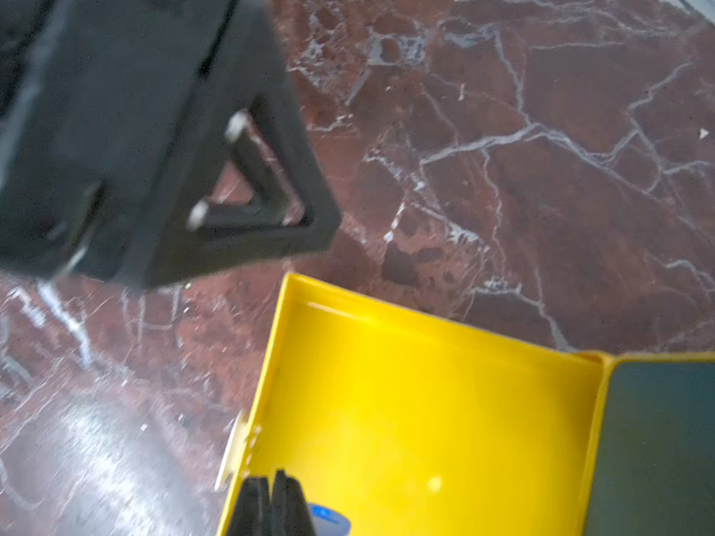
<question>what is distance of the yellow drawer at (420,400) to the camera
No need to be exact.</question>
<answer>Estimated at 26 cm.</answer>
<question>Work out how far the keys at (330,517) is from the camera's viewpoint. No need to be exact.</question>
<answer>Roughly 25 cm.</answer>
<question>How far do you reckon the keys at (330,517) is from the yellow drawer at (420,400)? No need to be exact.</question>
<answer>8 cm</answer>
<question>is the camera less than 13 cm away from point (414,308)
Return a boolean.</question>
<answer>false</answer>
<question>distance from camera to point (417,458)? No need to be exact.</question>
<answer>It's roughly 26 cm from the lens.</answer>
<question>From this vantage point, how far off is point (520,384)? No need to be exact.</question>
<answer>I'd estimate 27 cm.</answer>
